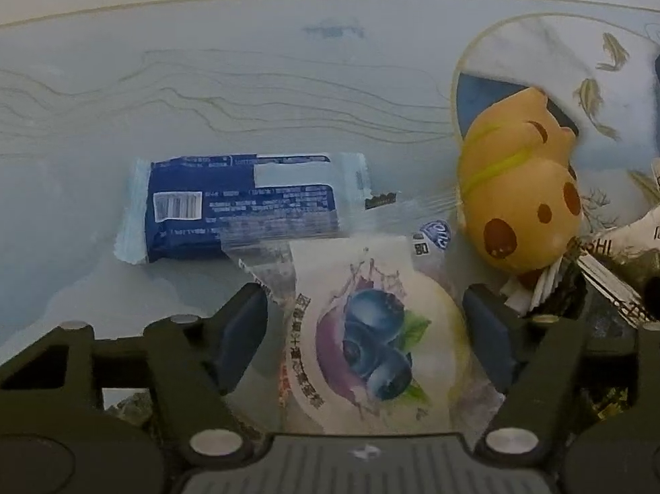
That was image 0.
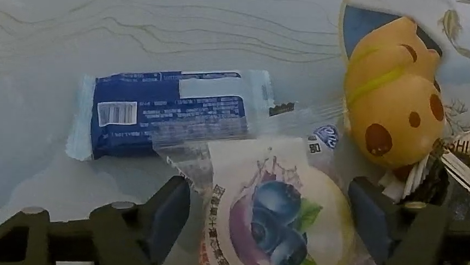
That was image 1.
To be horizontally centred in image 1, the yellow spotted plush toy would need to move left.
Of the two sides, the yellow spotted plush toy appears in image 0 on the right.
